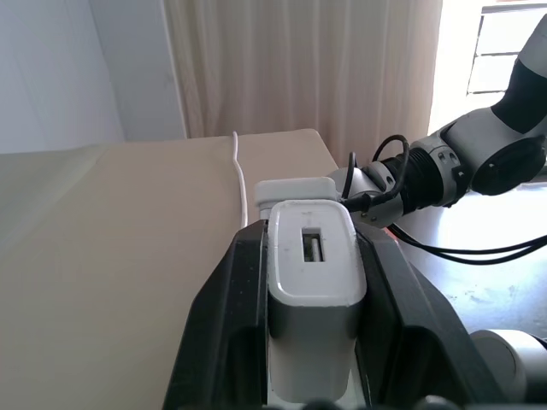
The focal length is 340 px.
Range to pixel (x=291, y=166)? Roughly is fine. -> around 53 cm
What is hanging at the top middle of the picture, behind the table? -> A beige curtain.
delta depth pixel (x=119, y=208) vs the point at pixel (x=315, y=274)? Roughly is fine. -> around 37 cm
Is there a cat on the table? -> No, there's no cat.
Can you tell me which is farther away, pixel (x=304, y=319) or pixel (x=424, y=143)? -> pixel (x=424, y=143)
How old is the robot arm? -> I can't tell the robot arm's age from a photo.
